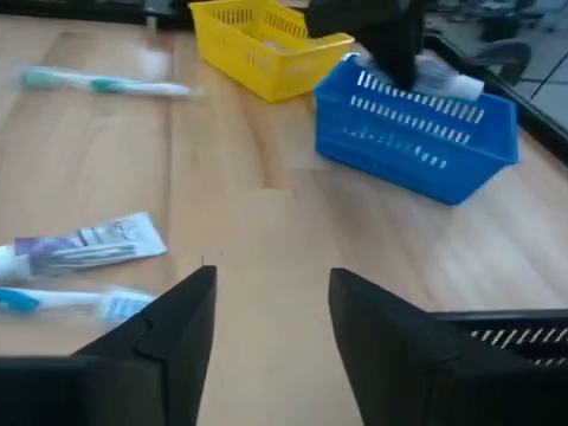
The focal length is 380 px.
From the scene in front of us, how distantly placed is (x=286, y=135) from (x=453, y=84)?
0.452ft

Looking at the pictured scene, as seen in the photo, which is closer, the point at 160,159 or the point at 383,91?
the point at 160,159

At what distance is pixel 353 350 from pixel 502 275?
0.746 feet

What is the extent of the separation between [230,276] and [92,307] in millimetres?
78

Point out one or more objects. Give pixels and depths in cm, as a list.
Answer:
- tube (71, 251): 19.8 cm

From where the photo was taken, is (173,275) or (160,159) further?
(160,159)

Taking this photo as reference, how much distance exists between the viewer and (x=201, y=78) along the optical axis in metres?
0.40

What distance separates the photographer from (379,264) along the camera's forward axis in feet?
0.85

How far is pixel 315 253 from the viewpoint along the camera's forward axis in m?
0.26

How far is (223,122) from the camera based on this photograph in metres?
0.35

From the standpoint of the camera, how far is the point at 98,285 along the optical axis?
0.673 ft

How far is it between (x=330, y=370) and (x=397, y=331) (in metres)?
0.14

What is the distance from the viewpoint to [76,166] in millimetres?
271

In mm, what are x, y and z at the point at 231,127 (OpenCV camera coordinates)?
(-48, -78, 347)

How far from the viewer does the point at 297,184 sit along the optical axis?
30.5 centimetres

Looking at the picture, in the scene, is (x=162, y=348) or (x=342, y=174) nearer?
(x=162, y=348)

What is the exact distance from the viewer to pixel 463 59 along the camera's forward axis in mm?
540

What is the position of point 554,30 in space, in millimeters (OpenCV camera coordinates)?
(2633, -1792, 4042)
